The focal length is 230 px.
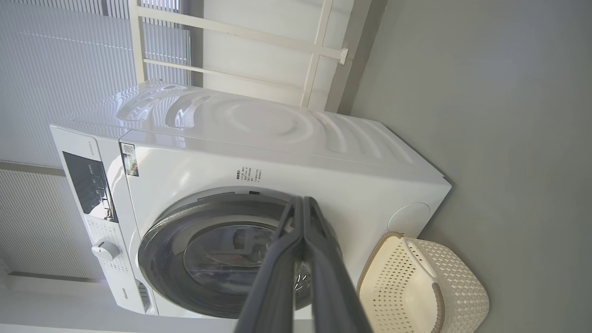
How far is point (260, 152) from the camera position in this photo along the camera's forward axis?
0.436 metres

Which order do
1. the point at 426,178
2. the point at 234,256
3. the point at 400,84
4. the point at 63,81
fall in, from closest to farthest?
1. the point at 426,178
2. the point at 234,256
3. the point at 400,84
4. the point at 63,81

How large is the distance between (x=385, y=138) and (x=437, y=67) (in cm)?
22.5

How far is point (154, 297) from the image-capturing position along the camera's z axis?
23.25 inches

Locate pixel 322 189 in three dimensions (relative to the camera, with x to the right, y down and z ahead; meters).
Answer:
(0.056, 0.050, 0.457)

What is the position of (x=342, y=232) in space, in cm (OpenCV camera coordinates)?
(11.0, 15.9, 52.9)

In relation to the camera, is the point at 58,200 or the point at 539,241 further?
the point at 58,200

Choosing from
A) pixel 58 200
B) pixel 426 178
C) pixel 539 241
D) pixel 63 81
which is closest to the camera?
pixel 539 241

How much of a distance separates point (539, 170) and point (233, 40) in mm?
1033

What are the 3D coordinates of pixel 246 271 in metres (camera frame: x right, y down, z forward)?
(-0.135, 0.302, 0.634)

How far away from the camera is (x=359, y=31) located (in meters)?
0.913

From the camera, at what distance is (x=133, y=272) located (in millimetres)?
545

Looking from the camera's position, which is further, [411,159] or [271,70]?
[271,70]

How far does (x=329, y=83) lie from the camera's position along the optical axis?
1.075m

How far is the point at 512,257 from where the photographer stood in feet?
1.203

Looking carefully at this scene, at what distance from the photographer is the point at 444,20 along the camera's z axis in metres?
0.577

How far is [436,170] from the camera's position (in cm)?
52.1

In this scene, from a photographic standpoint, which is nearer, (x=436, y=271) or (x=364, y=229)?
(x=436, y=271)

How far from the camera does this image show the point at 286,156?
0.445 m

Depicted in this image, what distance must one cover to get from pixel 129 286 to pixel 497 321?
797 mm

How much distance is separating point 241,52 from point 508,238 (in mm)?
1044

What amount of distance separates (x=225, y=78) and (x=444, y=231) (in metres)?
0.984

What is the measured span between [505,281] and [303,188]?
385mm
